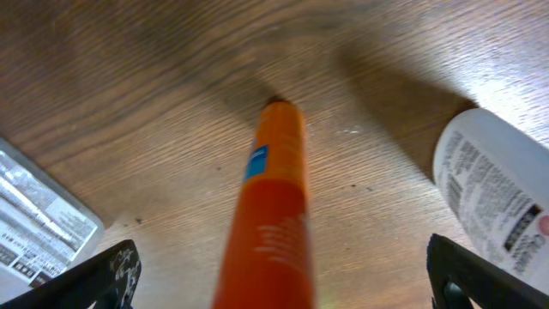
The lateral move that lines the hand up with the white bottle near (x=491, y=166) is ten centimetres to the right.
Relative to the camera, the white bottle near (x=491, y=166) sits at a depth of twelve centimetres.
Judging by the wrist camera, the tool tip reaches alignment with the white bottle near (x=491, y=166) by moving up.
